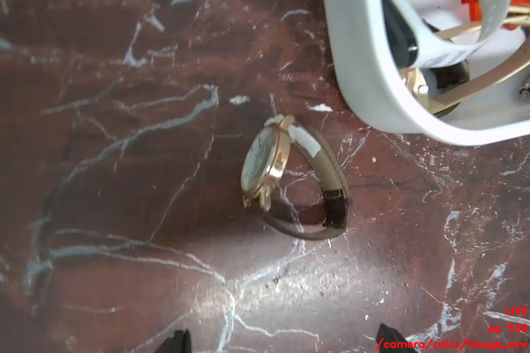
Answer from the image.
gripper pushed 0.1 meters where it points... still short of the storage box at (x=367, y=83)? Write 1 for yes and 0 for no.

0

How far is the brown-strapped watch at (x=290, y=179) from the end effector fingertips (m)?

0.088

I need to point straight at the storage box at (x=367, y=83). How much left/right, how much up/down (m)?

0.037 right and 0.077 up

